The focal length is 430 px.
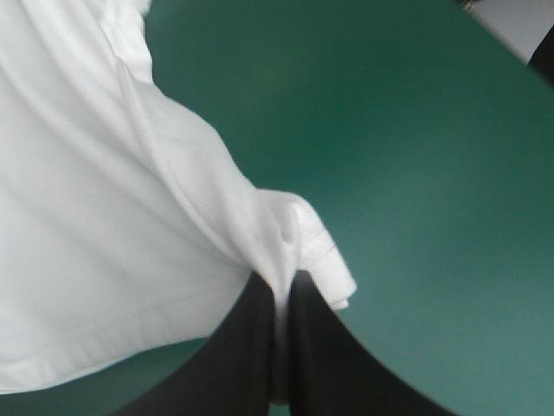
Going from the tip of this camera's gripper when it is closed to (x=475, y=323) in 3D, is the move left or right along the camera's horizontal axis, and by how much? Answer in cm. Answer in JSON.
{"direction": "right", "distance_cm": 14.8}

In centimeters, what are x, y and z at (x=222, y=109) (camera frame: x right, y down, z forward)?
(-4.8, -6.9, 37.9)

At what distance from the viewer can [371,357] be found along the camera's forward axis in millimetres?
78

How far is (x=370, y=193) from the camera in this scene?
0.356 metres

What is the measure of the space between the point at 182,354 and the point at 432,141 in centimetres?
26.8

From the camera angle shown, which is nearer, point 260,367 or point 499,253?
point 260,367

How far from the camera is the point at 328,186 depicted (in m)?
0.356

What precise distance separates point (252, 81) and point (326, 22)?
101 millimetres

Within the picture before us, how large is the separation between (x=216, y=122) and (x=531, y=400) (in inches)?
12.57

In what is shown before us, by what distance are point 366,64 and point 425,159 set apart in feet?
0.351

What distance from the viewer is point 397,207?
353 mm

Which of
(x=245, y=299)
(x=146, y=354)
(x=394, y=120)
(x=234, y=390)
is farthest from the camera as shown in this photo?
(x=394, y=120)

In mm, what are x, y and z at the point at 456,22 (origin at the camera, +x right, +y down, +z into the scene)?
(180, -164, 430)

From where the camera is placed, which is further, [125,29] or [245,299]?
[125,29]

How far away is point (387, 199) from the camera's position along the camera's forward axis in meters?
0.355

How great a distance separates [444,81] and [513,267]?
17.7cm

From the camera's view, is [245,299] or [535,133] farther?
[535,133]

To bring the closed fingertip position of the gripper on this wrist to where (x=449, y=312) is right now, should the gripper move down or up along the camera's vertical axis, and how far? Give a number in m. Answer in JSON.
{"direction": "down", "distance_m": 0.061}

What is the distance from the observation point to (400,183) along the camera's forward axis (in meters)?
0.361

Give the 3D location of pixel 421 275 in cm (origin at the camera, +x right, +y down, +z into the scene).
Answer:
(11.3, 6.8, 33.3)

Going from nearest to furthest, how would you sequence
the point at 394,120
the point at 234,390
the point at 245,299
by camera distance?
the point at 234,390 < the point at 245,299 < the point at 394,120

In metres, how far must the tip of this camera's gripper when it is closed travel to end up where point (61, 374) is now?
0.241

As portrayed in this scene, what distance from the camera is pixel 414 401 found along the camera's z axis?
0.206ft

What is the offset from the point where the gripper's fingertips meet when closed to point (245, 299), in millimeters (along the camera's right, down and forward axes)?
(-8, -6, -24)

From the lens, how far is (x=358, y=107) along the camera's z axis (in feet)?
1.271

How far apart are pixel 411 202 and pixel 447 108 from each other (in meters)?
0.101

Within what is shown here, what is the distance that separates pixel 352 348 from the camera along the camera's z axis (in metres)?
0.080
